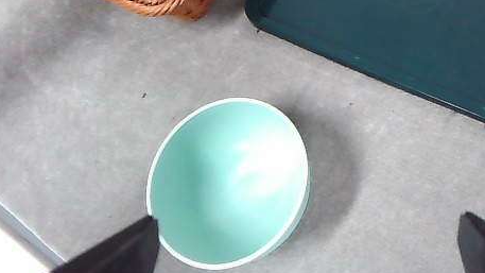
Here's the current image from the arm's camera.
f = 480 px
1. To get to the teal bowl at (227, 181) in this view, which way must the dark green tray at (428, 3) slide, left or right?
Left.
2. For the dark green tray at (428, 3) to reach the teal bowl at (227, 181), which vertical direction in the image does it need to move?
Down.
